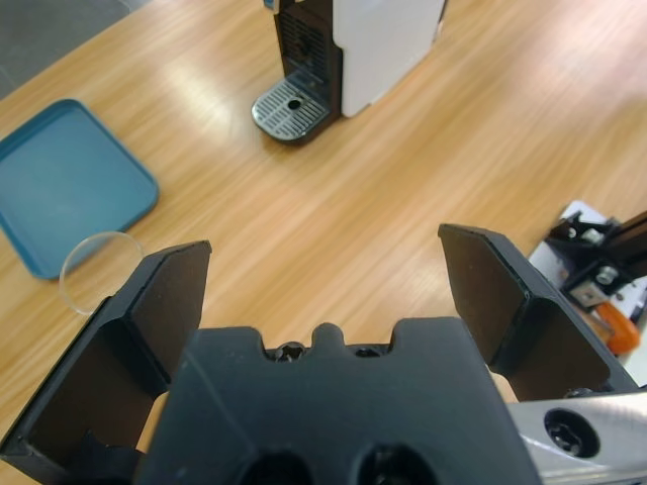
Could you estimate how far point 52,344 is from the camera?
307 millimetres

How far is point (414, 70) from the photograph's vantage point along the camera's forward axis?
0.419 metres

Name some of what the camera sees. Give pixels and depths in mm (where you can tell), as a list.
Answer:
- glass [102, 267]
- grate [294, 104]: 371 mm

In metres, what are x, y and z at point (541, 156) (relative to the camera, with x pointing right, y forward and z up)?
(0.262, 0.370, 0.132)

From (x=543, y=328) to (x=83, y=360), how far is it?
0.110 meters

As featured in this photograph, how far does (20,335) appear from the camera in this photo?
0.310 m

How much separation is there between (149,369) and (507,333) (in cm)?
10.1

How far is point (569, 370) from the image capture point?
0.069 meters

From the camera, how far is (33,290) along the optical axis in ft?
1.070

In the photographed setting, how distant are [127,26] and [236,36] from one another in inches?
7.14

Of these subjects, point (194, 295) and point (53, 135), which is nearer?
point (194, 295)

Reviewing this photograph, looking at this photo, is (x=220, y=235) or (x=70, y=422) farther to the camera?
(x=220, y=235)

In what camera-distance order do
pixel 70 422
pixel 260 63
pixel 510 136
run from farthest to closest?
pixel 260 63 → pixel 510 136 → pixel 70 422

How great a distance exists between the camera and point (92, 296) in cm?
32.3

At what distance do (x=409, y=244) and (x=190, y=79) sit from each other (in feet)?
1.255

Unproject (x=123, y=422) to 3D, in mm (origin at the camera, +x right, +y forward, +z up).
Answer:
(-53, 77, -41)

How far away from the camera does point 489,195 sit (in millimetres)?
354

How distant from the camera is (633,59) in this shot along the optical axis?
1.395ft
